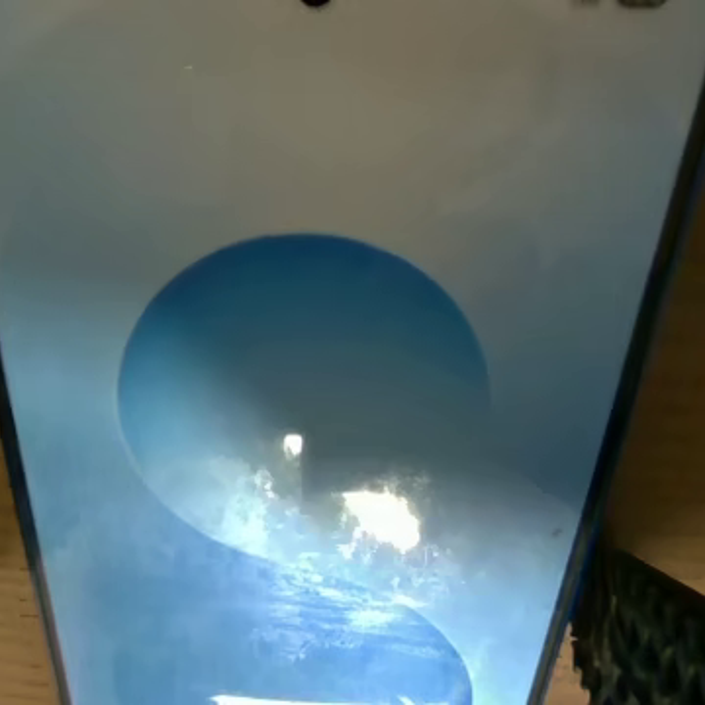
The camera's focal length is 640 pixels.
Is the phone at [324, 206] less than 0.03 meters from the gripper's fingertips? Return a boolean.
False
